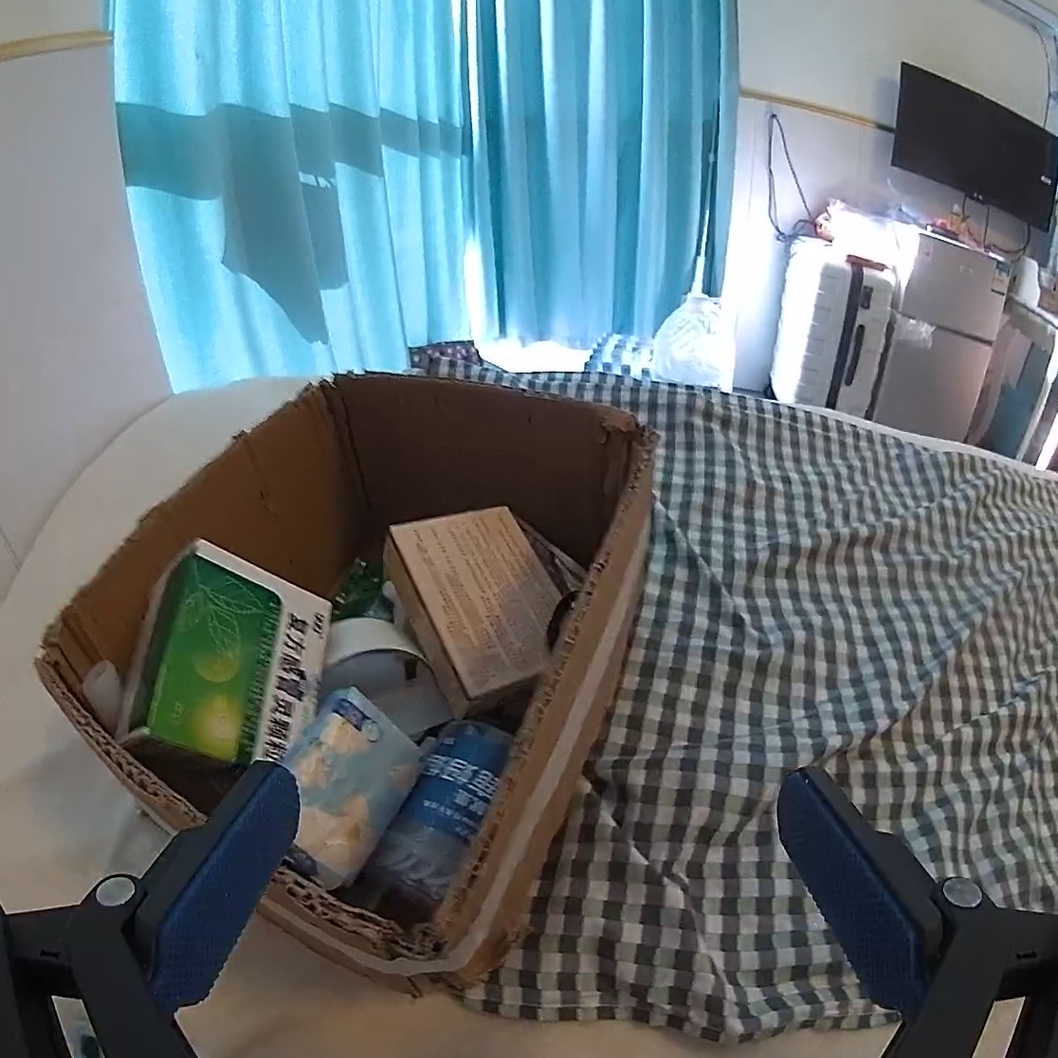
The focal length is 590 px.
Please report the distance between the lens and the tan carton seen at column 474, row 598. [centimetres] About 28.7 cm
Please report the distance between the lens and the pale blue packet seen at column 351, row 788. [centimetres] About 22.8 cm
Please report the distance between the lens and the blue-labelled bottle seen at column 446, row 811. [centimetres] About 24.6 cm
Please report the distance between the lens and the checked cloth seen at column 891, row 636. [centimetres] About 38.2 cm
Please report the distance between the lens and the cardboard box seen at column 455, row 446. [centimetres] About 36.3 cm
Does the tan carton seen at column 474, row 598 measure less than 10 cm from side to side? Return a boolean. True
